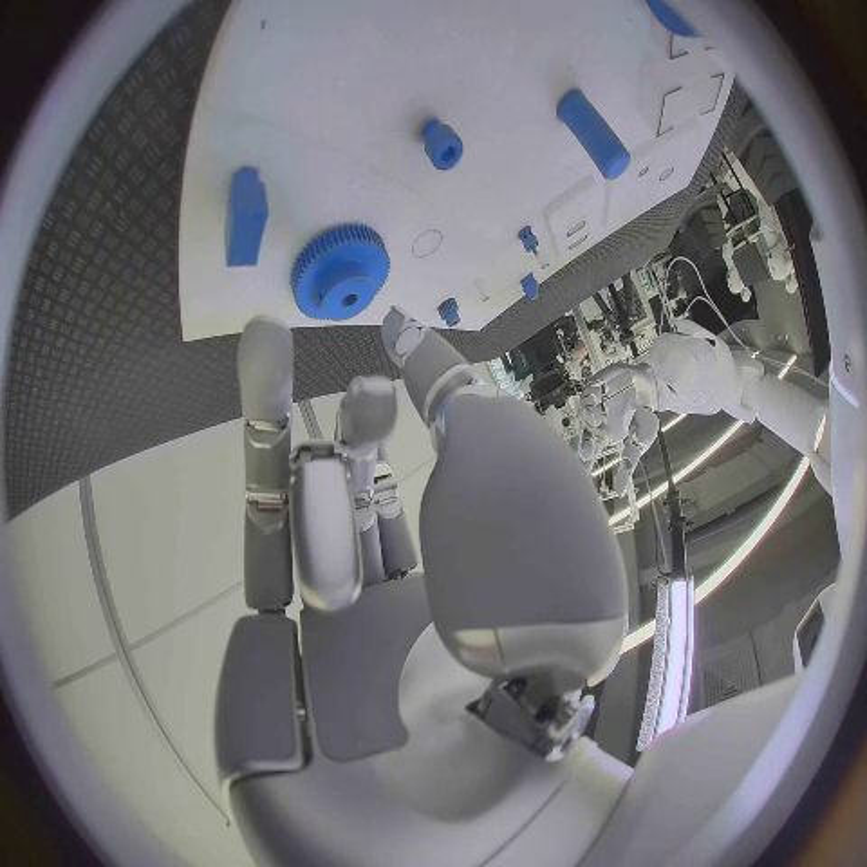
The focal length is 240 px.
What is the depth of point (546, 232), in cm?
19.5
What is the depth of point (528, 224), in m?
0.176
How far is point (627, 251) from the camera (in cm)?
32.6
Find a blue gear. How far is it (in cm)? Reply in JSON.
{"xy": [342, 270], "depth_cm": 11.6}
